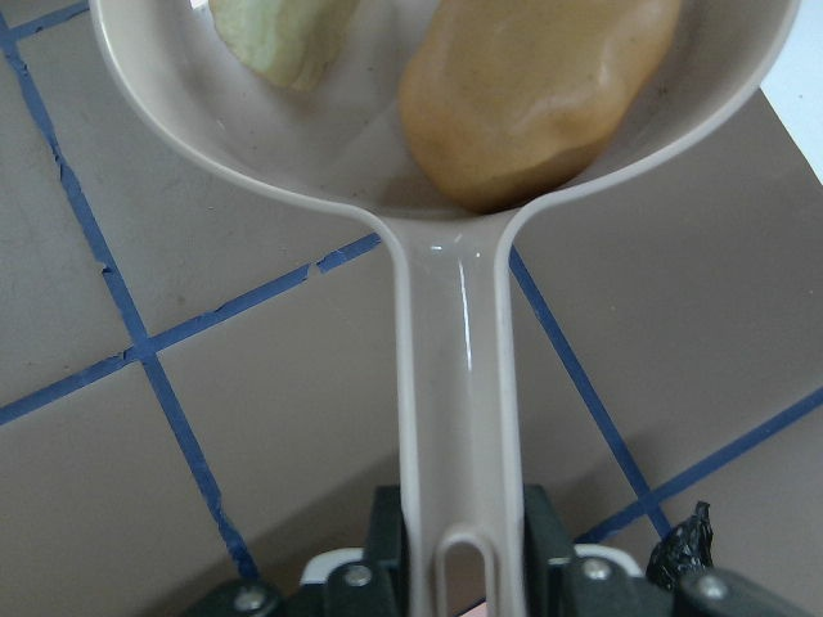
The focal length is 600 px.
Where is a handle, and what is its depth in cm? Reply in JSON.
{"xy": [461, 485], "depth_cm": 14.8}
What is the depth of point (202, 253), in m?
0.392
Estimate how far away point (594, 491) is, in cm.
38.9
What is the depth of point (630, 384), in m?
0.406
